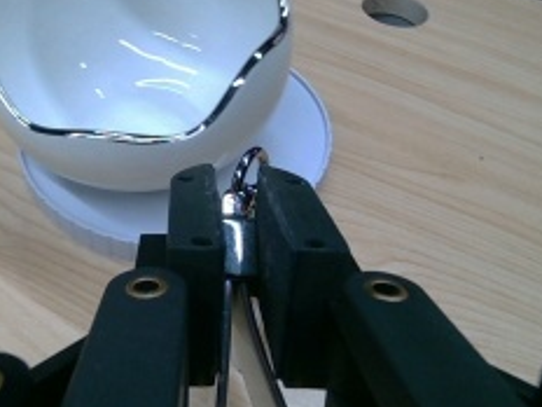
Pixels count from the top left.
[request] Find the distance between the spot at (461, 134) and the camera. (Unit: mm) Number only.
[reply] 315
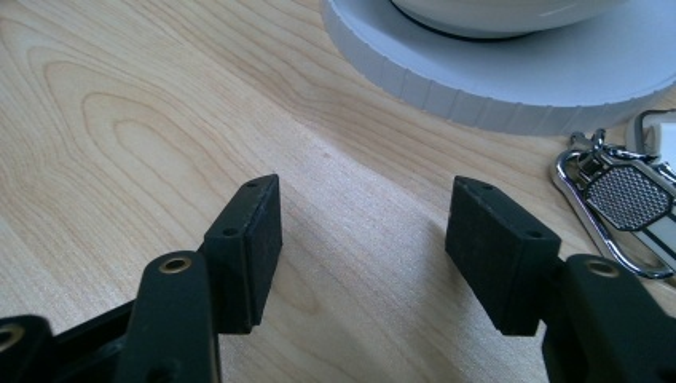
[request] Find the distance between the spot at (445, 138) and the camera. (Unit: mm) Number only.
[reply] 127
